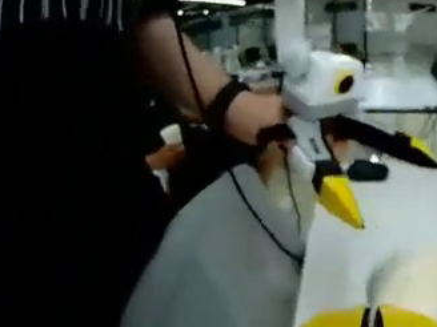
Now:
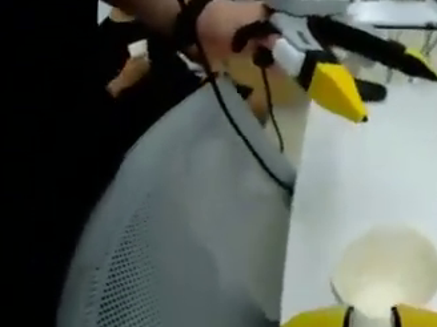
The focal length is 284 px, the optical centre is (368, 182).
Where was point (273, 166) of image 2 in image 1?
[285, 242]
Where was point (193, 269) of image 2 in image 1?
[217, 323]
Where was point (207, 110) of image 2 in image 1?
[227, 197]
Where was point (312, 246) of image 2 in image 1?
[314, 311]
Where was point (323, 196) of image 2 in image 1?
[326, 269]
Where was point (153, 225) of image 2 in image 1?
[188, 287]
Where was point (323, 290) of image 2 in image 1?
out of view
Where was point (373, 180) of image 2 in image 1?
[370, 257]
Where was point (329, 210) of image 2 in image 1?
[331, 282]
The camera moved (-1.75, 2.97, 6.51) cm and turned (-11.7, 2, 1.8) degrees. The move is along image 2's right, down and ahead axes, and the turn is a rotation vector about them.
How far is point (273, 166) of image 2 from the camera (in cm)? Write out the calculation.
Match in image 1: (285, 242)
Lens distortion: too large to triangulate
Estimated depth ~ 34.9 cm
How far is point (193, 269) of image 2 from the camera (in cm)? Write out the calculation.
Match in image 1: (217, 323)
Lens distortion: too large to triangulate
Estimated depth ~ 20.0 cm
